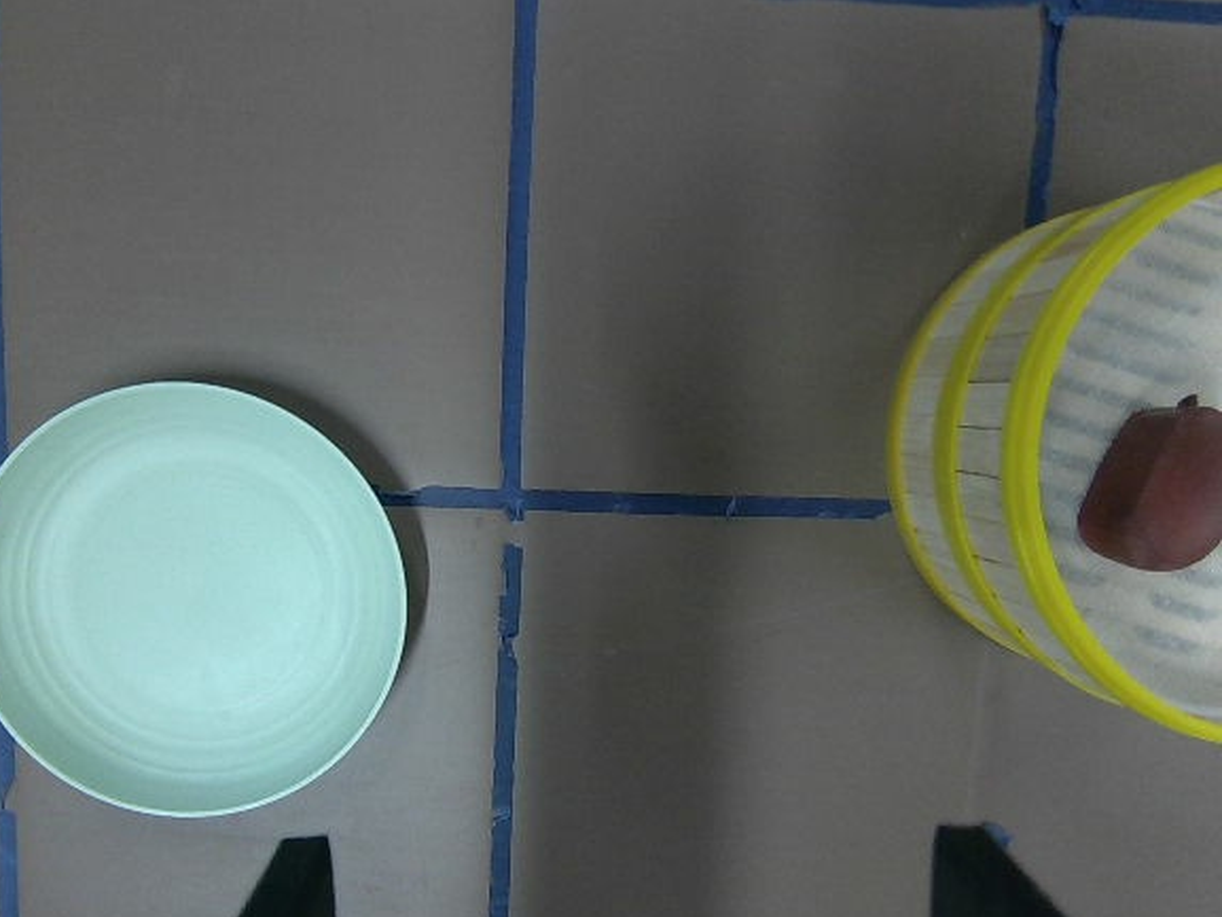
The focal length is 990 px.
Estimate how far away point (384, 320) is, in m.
0.466
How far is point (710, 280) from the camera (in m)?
0.468
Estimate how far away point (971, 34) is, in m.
0.452
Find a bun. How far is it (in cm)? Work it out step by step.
Position in the image: (1155, 483)
Edges: (1149, 409), (1149, 570)
Size in pixels = 570 - 409 = 161 px
True size ≈ 6.1 cm
Depth = focal length * true size / size in pixels = 990 * 6.1 / 161 = 37.5 cm
